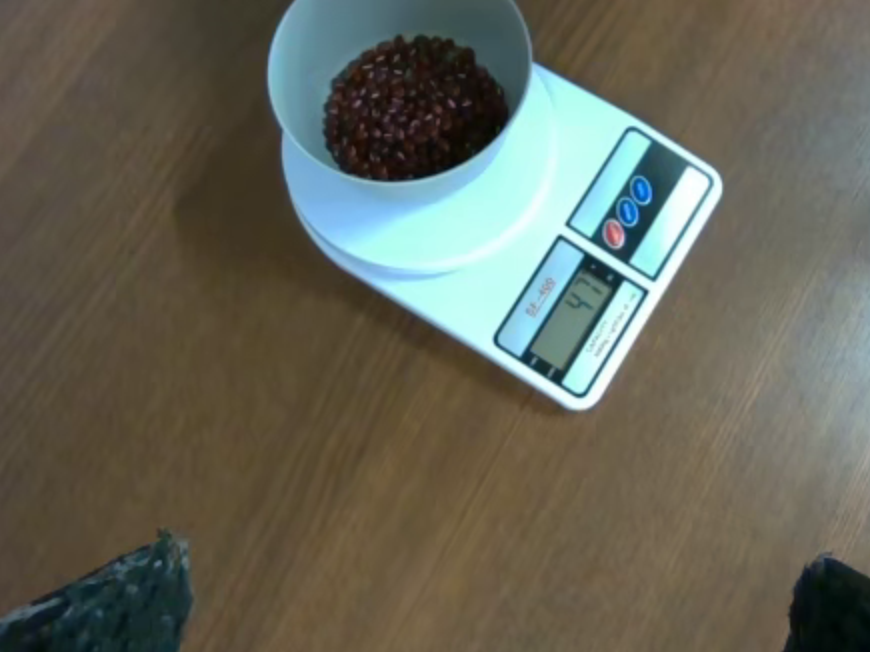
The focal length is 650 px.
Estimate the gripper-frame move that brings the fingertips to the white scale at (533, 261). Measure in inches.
Right 0.7 in, then down 1.2 in, then forward 10.0 in

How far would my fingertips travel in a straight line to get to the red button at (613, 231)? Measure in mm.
275 mm

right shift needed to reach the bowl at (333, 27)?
No

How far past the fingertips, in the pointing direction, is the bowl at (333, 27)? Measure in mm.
288 mm

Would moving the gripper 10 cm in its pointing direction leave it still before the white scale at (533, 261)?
Yes

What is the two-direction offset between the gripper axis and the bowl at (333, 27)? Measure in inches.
Left 3.3 in, then up 3.1 in

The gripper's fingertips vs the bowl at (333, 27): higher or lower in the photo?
Lower

